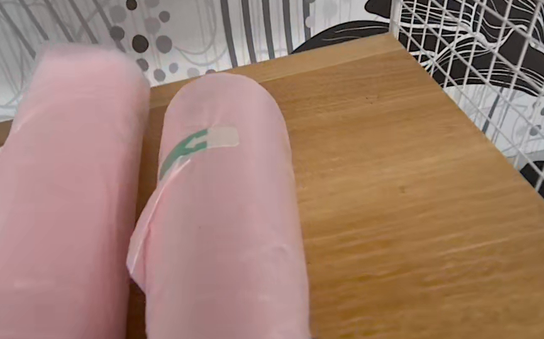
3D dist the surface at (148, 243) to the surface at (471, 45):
42.0 cm.
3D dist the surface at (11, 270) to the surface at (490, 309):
13.7 cm.
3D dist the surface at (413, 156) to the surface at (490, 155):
2.8 cm.
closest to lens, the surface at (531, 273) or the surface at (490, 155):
The surface at (531, 273).
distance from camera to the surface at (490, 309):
13.9 cm.
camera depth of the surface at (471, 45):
43.2 cm.
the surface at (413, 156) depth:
18.4 cm.
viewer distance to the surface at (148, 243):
10.1 cm.
